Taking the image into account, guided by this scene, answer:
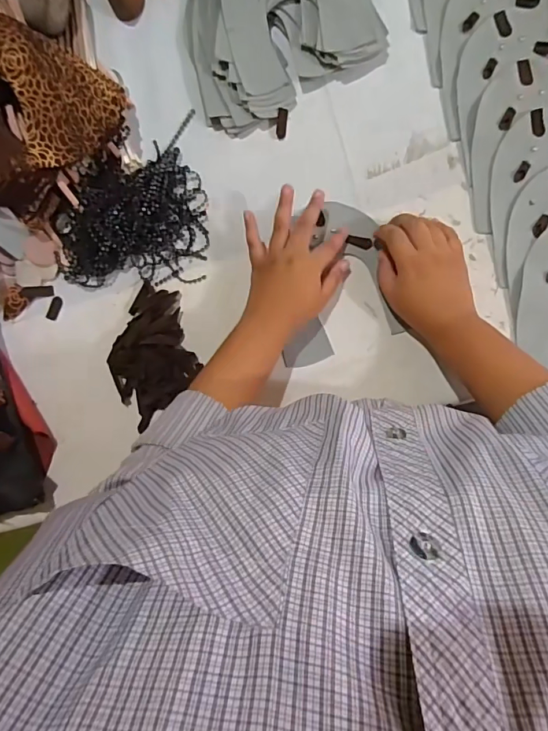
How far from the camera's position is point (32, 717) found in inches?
5.96

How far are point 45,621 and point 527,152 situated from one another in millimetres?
546

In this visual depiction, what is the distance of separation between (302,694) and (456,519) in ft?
0.320

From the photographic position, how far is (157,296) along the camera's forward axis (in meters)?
0.500

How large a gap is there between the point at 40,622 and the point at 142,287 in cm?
38.5

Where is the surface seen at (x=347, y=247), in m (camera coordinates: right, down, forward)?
(0.078, -0.125, 0.475)

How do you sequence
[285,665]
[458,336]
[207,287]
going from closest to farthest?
[285,665], [458,336], [207,287]

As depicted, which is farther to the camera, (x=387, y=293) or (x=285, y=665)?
(x=387, y=293)

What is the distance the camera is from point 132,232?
487mm

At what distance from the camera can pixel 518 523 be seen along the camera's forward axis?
191 mm

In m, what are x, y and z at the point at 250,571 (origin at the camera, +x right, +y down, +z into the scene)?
(-0.009, 0.080, 0.175)

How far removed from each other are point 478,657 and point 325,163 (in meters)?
0.461

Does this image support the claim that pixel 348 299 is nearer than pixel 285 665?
No

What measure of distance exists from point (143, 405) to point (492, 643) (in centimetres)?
41.0

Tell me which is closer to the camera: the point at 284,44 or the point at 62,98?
the point at 62,98

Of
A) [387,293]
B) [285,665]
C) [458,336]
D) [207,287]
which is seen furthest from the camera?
[207,287]

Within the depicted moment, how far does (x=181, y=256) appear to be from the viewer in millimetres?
501

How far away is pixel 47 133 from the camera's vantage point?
1.485 ft

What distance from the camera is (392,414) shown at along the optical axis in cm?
29.3

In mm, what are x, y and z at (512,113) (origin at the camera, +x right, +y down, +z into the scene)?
(243, -258, 456)

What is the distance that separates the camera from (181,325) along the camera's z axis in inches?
19.57

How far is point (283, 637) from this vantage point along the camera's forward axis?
6.02 inches

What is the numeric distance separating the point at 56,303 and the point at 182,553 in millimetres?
434
